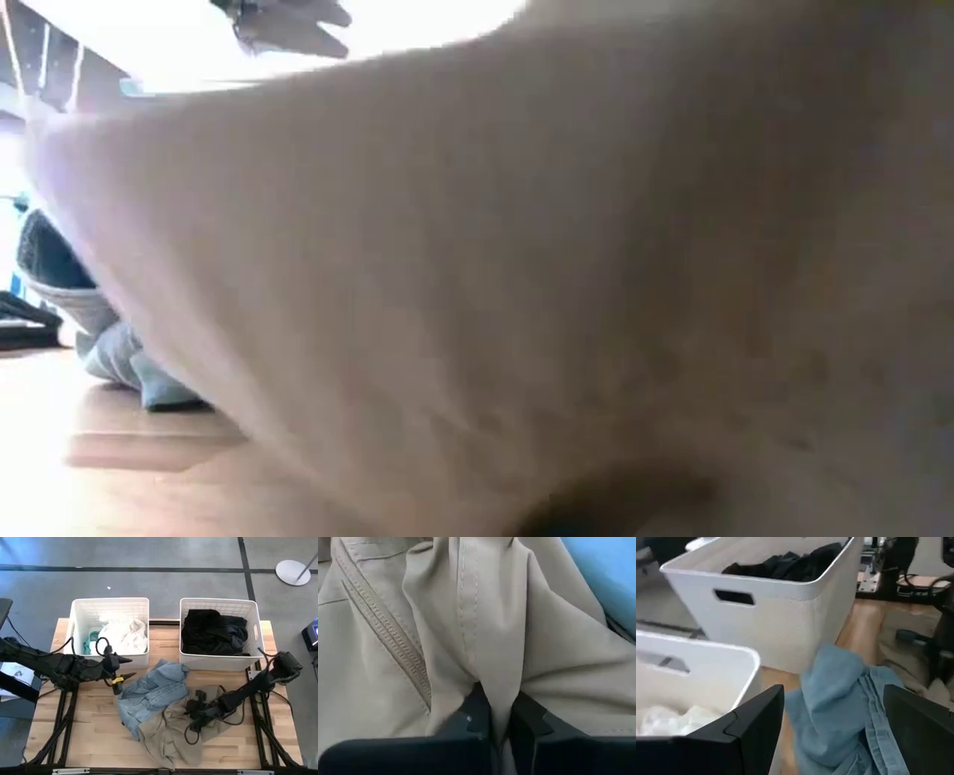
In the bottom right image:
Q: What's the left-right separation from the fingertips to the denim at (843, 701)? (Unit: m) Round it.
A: Probably 0.03 m right.
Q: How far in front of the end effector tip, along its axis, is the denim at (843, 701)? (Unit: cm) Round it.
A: About 19 cm along the axis.
